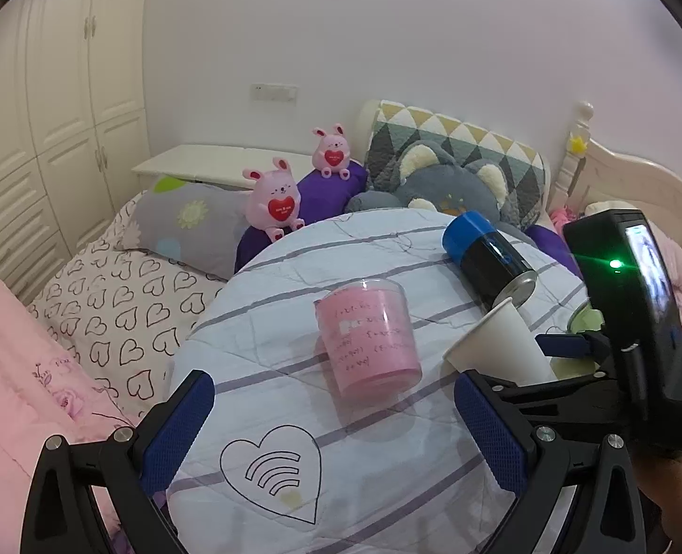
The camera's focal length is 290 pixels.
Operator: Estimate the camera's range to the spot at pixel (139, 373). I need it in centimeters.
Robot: Approx. 57.4 cm
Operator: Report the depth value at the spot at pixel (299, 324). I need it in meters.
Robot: Approx. 0.234 m
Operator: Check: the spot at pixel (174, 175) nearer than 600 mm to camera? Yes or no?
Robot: No
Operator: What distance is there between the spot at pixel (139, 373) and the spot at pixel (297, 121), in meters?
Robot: Approx. 1.150 m
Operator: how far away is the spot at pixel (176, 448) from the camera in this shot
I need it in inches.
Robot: Approx. 2.8 in
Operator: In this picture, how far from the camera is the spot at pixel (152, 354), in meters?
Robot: Approx. 0.623 m
